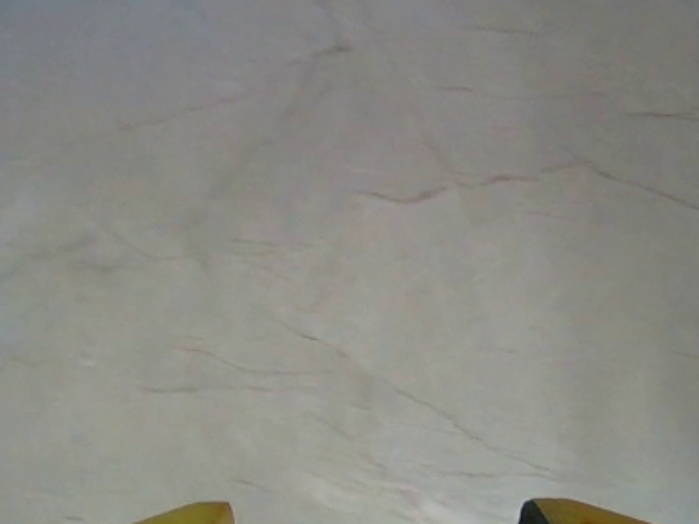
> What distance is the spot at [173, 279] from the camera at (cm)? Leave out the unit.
26.3
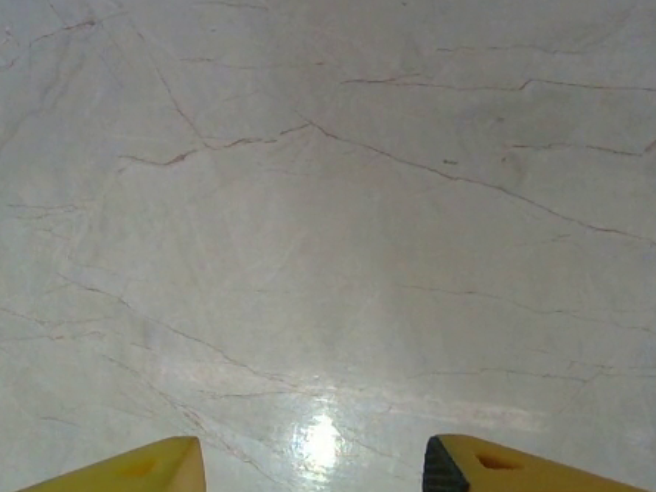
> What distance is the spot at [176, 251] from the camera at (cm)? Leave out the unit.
19.4
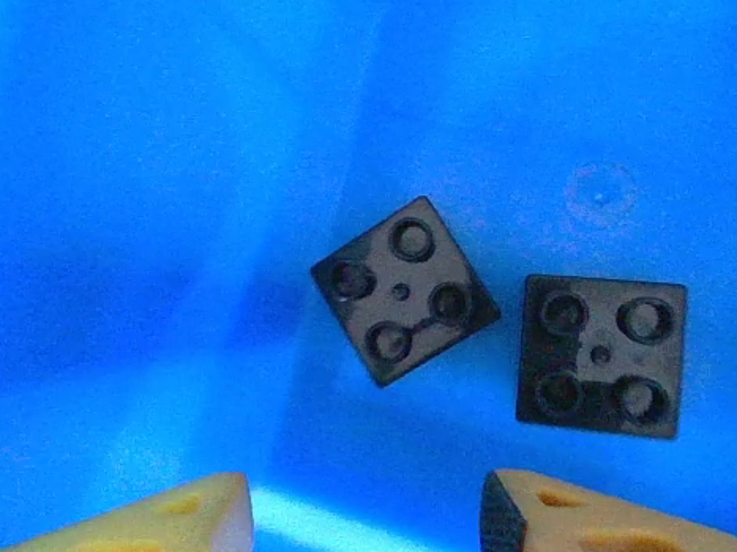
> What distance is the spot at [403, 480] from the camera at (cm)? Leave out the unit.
15.3
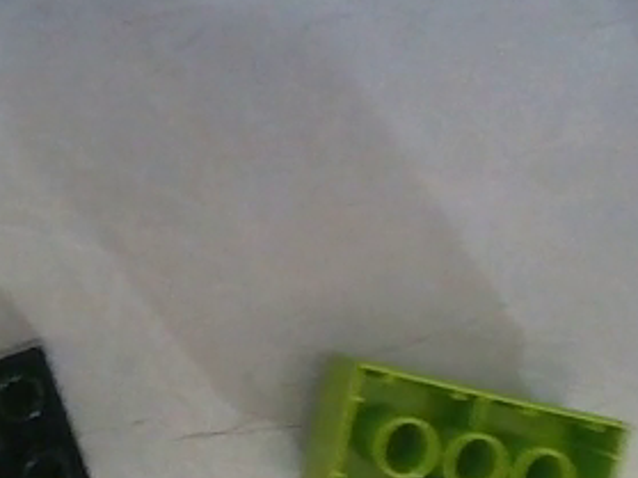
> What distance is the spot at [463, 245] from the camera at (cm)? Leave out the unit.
21.8
